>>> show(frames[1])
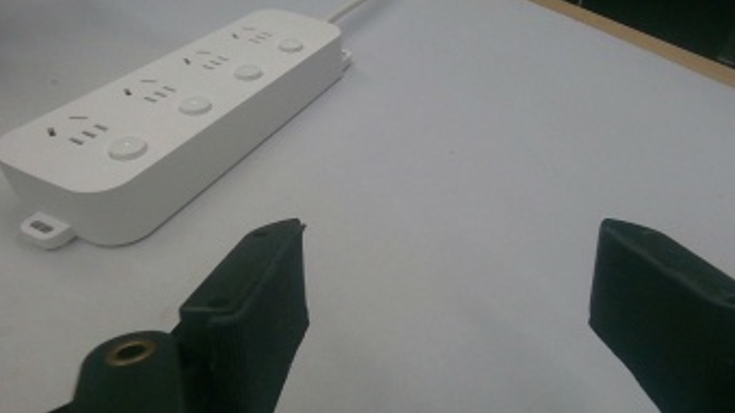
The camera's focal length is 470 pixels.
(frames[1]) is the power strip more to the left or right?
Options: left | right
left
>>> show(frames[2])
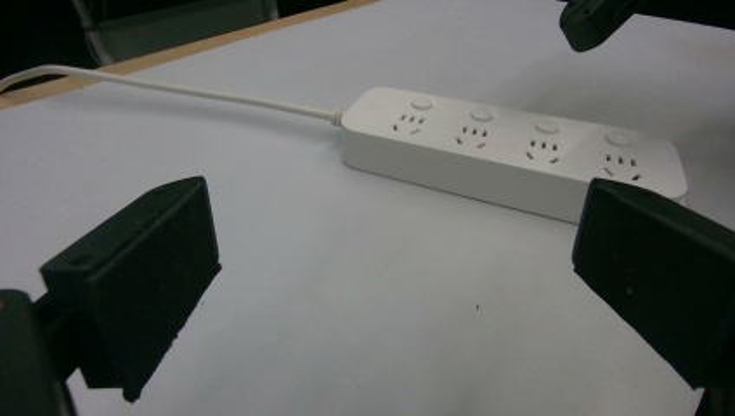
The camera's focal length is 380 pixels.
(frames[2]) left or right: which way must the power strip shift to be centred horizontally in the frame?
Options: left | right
left
